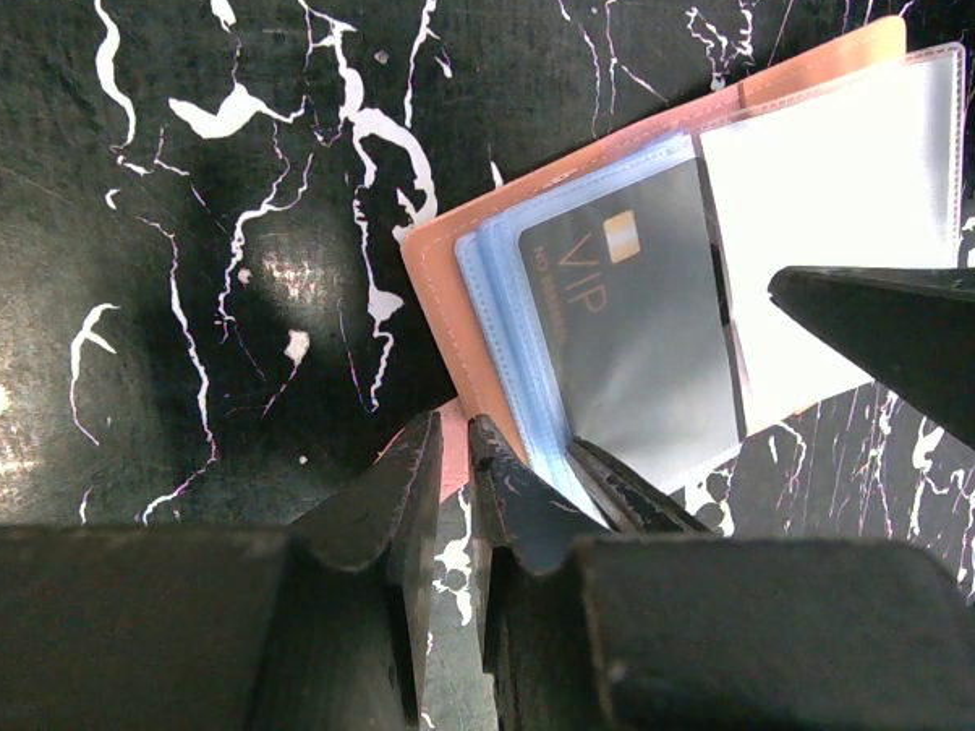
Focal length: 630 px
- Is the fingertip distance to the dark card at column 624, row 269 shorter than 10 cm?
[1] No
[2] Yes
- 2
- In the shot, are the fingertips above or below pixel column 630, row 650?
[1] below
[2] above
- 2
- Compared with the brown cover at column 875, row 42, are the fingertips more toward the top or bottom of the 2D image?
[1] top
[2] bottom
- 2
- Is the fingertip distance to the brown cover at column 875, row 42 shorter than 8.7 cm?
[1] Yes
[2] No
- 2
